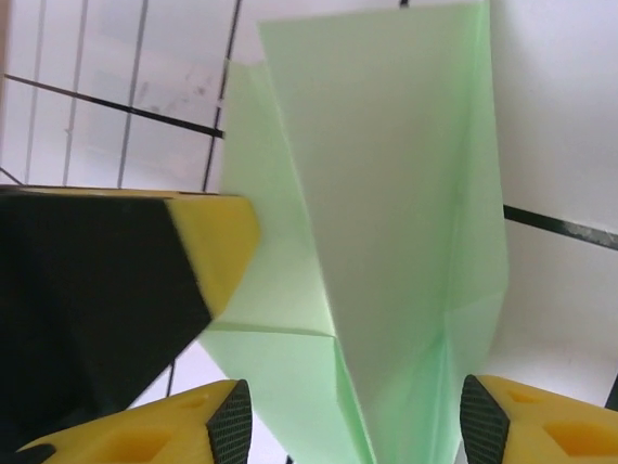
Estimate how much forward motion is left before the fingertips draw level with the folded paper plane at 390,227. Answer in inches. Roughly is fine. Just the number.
2
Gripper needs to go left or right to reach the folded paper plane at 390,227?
right
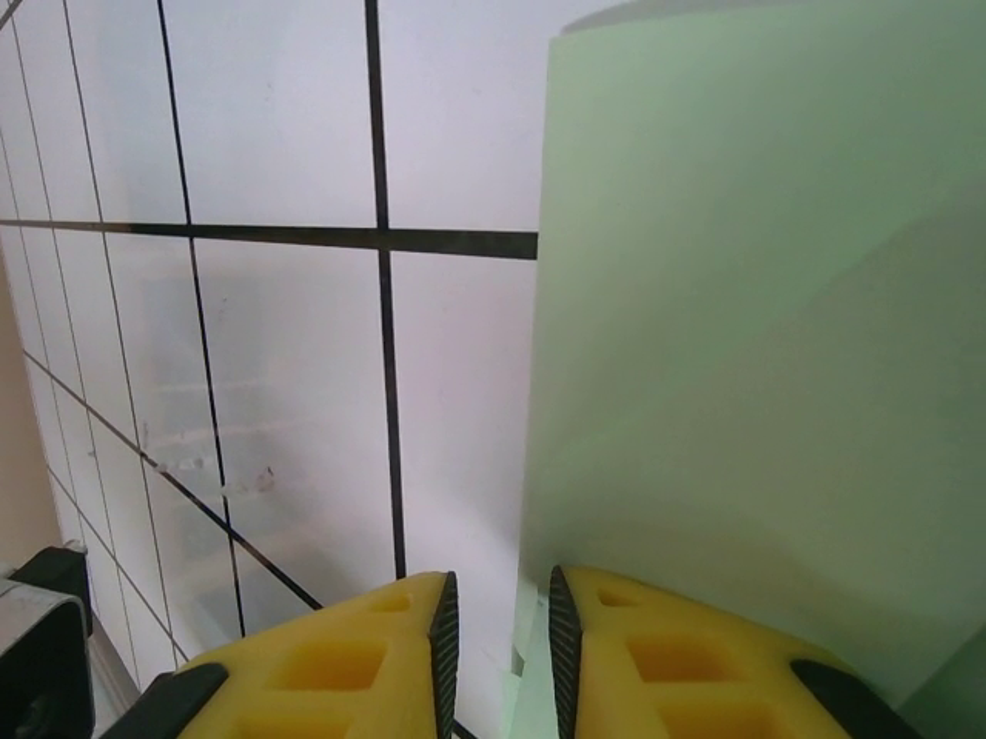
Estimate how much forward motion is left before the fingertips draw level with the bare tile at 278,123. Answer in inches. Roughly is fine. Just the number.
3
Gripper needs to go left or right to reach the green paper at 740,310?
right
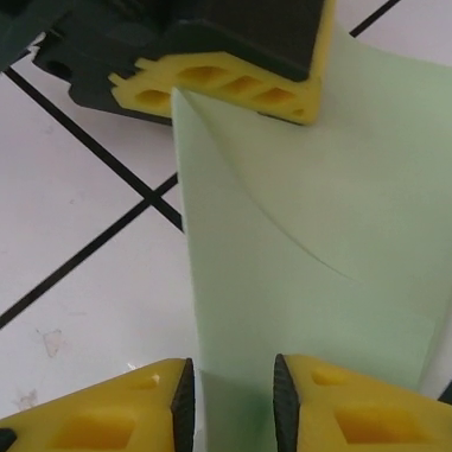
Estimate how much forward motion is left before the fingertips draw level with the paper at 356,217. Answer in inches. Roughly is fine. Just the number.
2
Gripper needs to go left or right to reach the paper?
right
